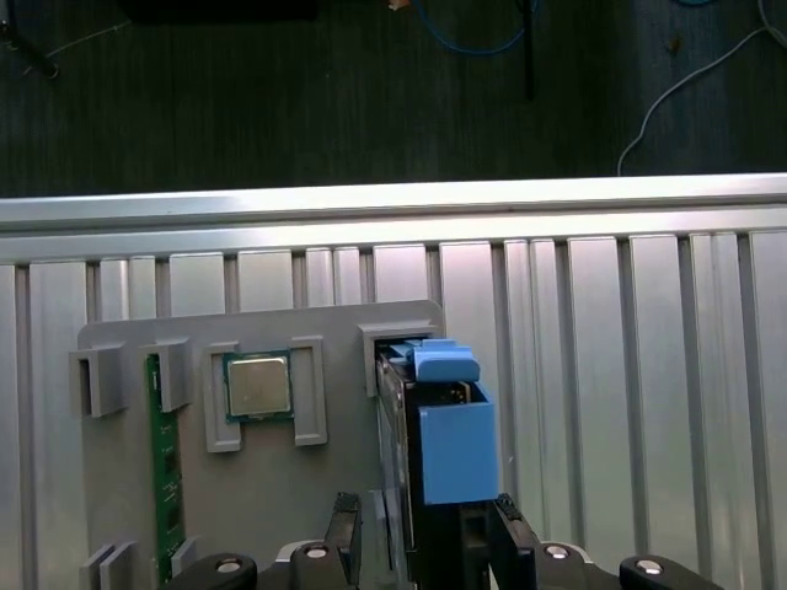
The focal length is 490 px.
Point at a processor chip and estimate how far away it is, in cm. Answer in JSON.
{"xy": [258, 377], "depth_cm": 26.0}
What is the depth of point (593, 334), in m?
0.295
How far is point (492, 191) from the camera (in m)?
0.292
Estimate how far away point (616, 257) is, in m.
0.298
